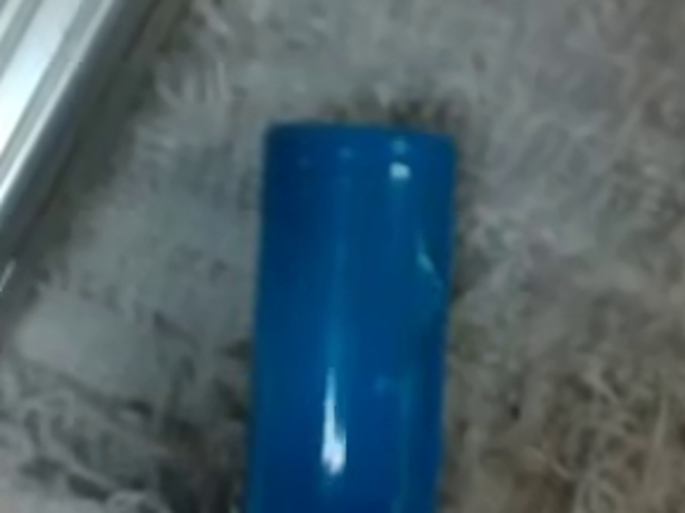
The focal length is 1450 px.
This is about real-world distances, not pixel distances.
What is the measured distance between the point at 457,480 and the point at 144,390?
0.03m

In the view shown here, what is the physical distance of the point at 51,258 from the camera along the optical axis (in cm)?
14.3

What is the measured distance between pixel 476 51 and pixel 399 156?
0.060 feet

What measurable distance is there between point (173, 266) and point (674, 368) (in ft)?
0.17

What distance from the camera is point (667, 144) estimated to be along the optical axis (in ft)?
0.46

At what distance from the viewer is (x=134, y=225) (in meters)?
0.14

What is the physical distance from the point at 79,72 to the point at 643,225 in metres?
0.06

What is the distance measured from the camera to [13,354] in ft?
0.47

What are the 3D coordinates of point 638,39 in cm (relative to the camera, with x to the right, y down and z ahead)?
(2.8, -2.1, 13.9)

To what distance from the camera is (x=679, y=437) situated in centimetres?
14.2

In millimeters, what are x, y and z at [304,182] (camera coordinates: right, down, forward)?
(-3, -6, 129)

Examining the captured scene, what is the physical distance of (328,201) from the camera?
0.13 meters

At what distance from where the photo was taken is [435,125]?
0.462 feet

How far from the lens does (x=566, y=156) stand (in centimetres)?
14.0

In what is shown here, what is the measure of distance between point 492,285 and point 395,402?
19mm

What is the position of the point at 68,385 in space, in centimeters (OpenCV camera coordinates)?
(-2.7, 1.3, 14.4)

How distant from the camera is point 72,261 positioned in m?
0.14
